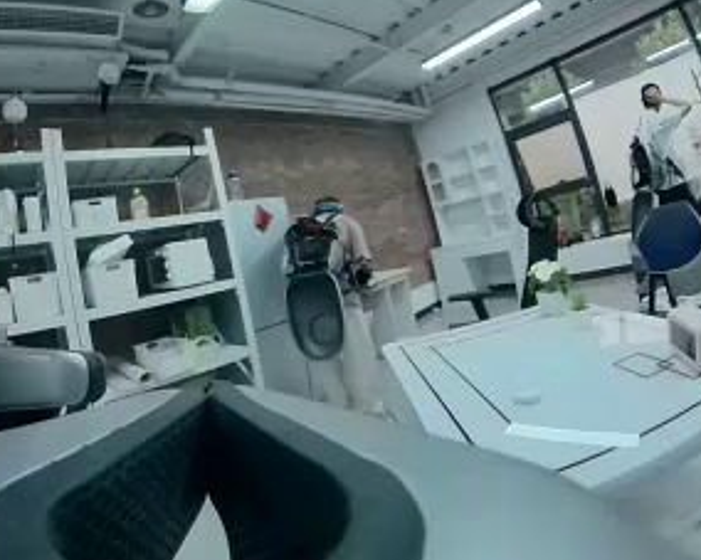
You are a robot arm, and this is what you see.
Compute the depth of the spot at pixel (218,173) in camera coordinates.
Answer:
approx. 2.11 metres
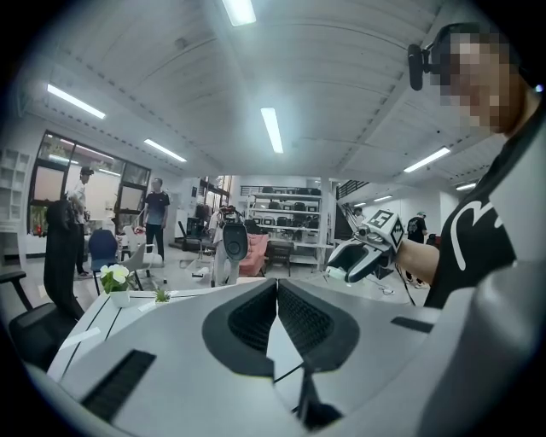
Compute the depth of the spot at pixel (174,136) in camera coordinates.
Answer:
approx. 2.18 metres
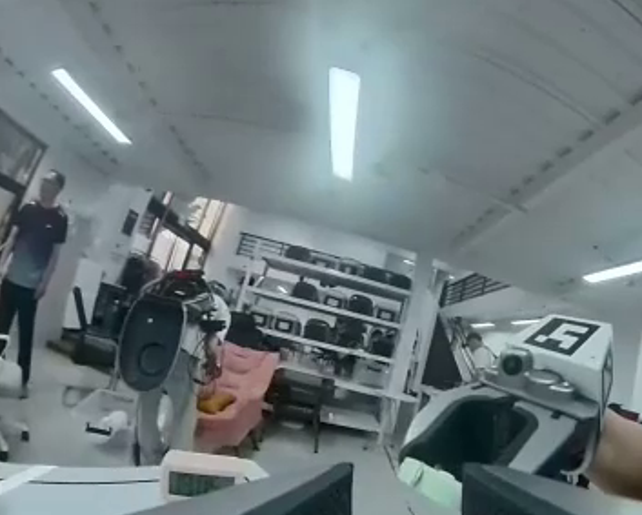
Compute the depth of the spot at pixel (586,361) in camera coordinates.
Answer:
approx. 0.12 metres
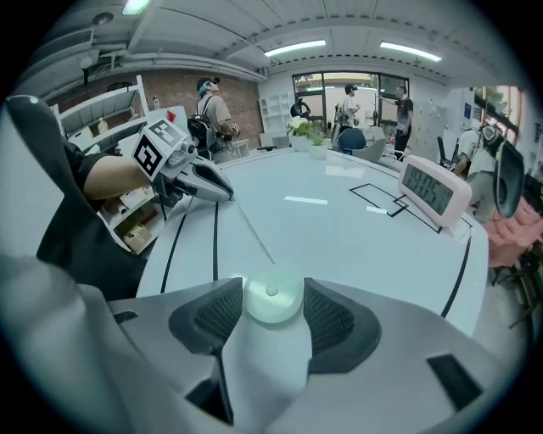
Compute the depth of the spot at pixel (367,112) in camera coordinates.
Answer:
approx. 2.33 metres
